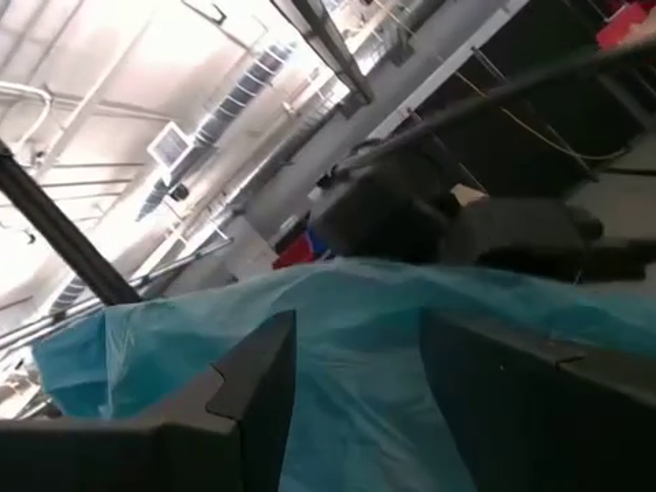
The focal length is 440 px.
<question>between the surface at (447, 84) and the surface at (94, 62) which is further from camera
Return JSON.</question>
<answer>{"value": "surface at (447, 84)"}</answer>
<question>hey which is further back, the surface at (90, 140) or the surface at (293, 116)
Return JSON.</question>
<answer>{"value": "surface at (293, 116)"}</answer>
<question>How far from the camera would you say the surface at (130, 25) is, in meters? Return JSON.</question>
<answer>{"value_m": 2.98}</answer>
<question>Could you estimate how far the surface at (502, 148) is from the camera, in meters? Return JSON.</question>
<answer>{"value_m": 4.48}</answer>
